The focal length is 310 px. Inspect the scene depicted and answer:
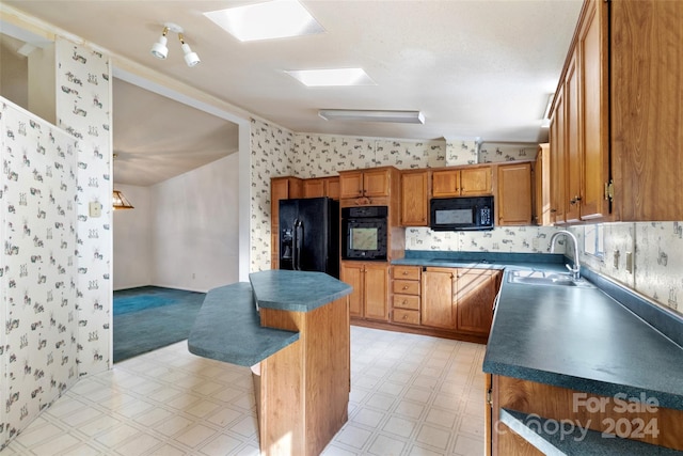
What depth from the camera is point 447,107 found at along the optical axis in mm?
3035

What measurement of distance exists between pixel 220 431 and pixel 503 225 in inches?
138

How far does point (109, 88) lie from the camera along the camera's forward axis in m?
2.80

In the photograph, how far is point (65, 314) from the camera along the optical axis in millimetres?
2428

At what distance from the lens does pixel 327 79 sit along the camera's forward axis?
9.73 feet

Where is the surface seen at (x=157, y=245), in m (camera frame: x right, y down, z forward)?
(-4.12, 0.38, 6.93)

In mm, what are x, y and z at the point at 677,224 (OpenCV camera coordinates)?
(1246, -12, 1147)

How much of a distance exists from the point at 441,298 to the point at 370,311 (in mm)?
925

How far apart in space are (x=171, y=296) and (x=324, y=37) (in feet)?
18.0

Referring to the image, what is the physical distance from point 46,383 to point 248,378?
1400mm

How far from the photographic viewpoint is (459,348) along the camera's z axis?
11.0 ft

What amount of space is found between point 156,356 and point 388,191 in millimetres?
3201

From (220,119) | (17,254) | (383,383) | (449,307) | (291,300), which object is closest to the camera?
(291,300)

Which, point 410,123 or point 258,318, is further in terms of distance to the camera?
point 410,123

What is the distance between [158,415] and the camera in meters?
2.13

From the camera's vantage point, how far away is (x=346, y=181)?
4.32 meters

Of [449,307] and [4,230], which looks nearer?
[4,230]

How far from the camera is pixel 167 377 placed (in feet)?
8.87

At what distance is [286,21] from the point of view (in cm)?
217

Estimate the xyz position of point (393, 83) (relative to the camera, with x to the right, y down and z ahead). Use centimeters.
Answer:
(45, -126, 270)

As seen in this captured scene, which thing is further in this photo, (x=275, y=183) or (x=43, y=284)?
(x=275, y=183)

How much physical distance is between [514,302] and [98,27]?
3.55 meters

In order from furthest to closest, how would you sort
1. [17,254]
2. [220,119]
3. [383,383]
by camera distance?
1. [220,119]
2. [383,383]
3. [17,254]
